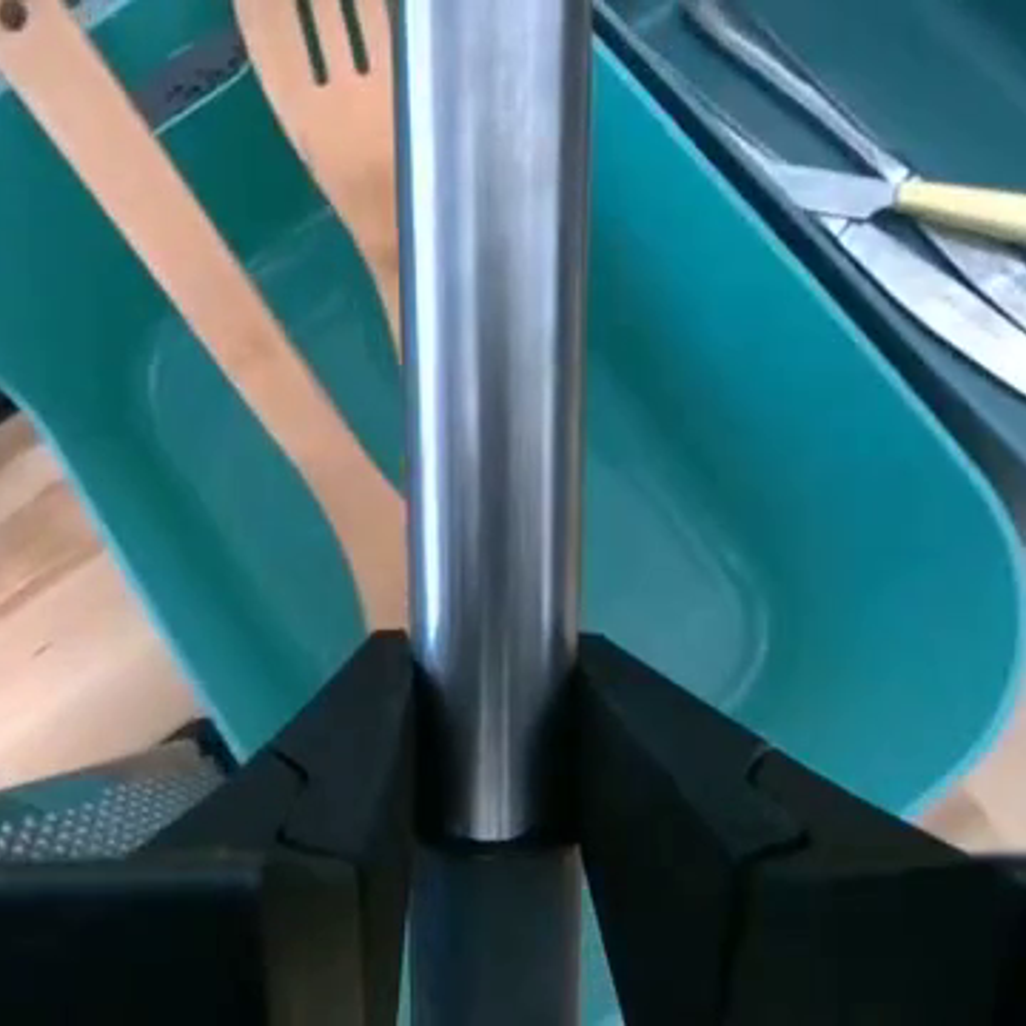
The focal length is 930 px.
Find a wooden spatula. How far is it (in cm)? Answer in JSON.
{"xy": [41, 52], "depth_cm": 23.1}
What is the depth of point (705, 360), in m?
0.264
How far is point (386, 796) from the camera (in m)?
0.069
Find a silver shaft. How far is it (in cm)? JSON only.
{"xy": [491, 55], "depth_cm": 8.2}
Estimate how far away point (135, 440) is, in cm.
33.4
